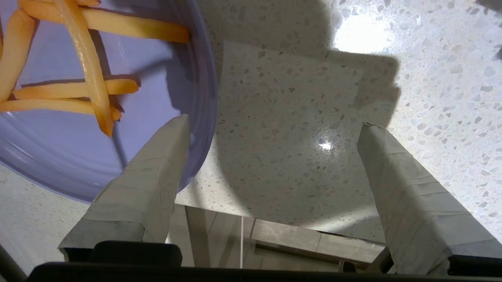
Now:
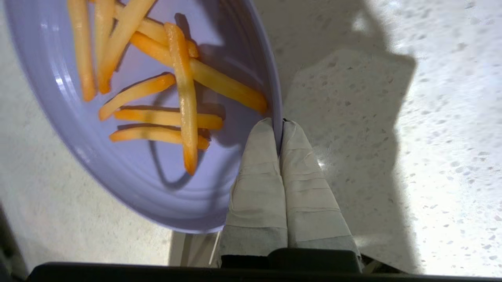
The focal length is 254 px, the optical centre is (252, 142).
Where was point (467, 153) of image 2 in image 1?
[431, 112]
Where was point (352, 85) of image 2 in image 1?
[290, 69]
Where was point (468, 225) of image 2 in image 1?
[455, 186]
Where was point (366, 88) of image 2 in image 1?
[305, 69]
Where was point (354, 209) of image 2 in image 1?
[335, 195]
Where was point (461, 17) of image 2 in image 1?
out of view
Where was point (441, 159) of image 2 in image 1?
[405, 124]
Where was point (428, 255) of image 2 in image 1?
hidden
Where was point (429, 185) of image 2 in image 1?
hidden
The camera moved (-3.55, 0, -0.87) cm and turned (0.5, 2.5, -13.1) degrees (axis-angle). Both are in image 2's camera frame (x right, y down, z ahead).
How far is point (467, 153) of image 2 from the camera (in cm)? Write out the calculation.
In image 1: (431, 112)
Lens distortion: small
Without the rotation = (431, 112) rotated by (-0.5, -2.5, 13.1) degrees = (417, 154)
Parallax in x = 417 − 467 = -50 px
Pixels from centre = 417 − 252 = 165 px
Depth = (focal length × move right − pixels from centre × move ahead) / parallax = (254 × (-3.55) − 165 × (-0.87)) / (-50) = (-901.7 − (-143.55)) / (-50) = -758.15 / (-50) = 15.2 cm
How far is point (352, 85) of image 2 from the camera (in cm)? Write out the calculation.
In image 1: (290, 69)
Lens distortion: small
Without the rotation = (290, 69) rotated by (-0.5, -2.5, 13.1) degrees = (294, 81)
Parallax in x = 294 − 352 = -58 px
Pixels from centre = 294 − 252 = 42 px
Depth = (focal length × move right − pixels from centre × move ahead) / parallax = (254 × (-3.55) − 42 × (-0.87)) / (-58) = (-901.7 − (-36.54)) / (-58) = -865.16 / (-58) = 14.9 cm
